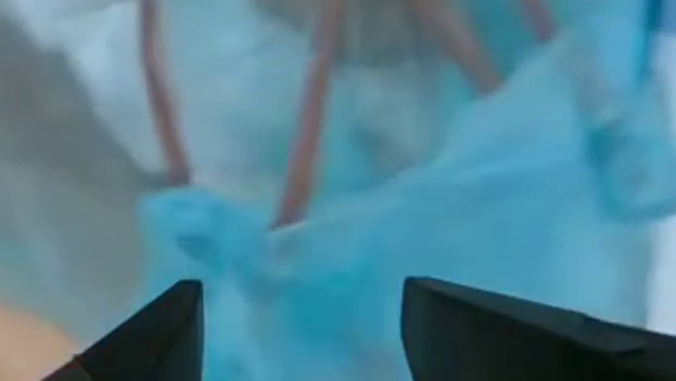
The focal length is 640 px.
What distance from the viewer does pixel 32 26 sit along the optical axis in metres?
0.219

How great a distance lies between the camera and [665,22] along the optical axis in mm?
281

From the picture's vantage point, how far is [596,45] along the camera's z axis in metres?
0.275

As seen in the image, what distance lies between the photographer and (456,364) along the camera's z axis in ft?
0.283

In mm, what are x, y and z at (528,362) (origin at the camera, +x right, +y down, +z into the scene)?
(21, 19, 75)

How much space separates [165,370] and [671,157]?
26.1 centimetres

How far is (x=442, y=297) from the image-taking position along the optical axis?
9.5 cm

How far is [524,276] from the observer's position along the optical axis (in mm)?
277

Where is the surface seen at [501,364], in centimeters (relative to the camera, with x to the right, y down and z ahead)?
(1.9, 2.1, 7.8)

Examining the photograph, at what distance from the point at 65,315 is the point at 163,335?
0.869ft

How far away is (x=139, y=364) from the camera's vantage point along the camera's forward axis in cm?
7.2

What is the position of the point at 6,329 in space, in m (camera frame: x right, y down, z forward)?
(-0.175, 0.074, 0.311)

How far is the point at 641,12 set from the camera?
28.1 centimetres

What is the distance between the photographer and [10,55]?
0.228m
